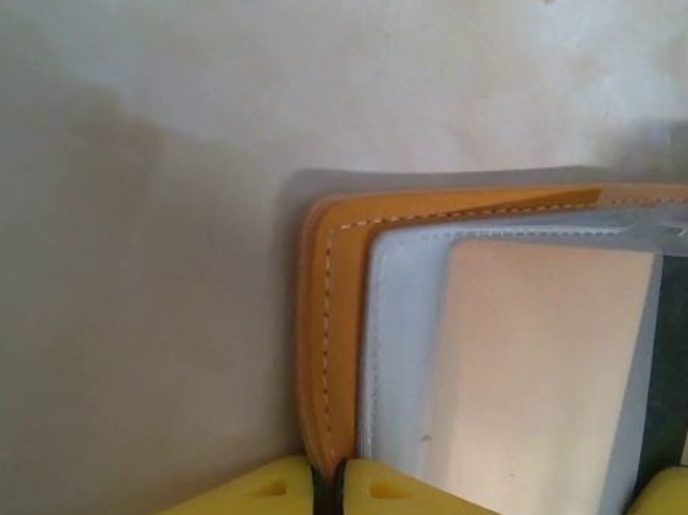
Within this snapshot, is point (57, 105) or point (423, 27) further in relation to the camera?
point (423, 27)

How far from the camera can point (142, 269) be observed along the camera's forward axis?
0.234ft

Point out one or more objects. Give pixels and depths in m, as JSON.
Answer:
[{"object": "pale card", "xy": [536, 376], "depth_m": 0.099}, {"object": "card holder", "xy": [332, 299], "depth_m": 0.081}]

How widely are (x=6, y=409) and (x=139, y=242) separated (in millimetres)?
25

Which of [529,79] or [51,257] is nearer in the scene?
[51,257]

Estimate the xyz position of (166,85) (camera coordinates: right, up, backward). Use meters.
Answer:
(-0.020, 0.020, -0.067)

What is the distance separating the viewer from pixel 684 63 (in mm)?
115

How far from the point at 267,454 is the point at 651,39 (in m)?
0.098

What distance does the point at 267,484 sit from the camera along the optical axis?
3.14 inches

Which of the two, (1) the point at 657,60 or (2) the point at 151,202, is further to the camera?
(1) the point at 657,60

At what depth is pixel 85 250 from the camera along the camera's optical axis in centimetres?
6.7

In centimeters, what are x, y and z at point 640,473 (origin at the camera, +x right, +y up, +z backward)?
(5.6, -4.1, -11.1)

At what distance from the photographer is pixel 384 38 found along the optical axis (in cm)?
8.0

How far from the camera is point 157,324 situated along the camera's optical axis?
7.4 centimetres

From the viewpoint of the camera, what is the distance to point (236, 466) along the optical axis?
0.282 ft

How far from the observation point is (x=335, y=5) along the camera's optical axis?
7.5 cm

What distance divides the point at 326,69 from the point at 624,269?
0.199ft
